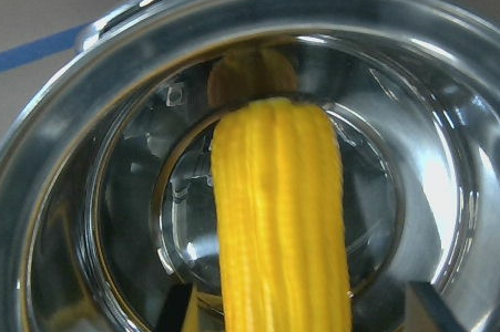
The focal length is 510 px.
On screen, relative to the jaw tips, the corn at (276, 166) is higher.
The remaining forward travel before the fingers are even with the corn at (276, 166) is 0.048 m.
